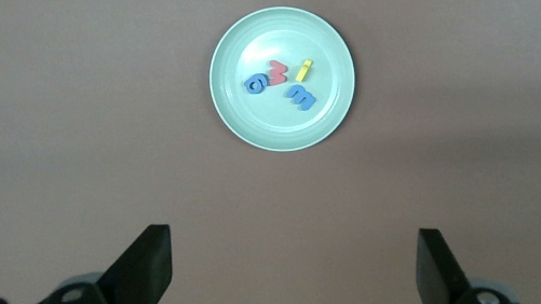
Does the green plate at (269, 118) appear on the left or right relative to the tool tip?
Left.

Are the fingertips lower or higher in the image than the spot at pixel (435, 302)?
Higher.

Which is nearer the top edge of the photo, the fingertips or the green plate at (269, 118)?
The green plate at (269, 118).

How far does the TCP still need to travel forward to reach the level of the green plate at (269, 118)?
435 mm.

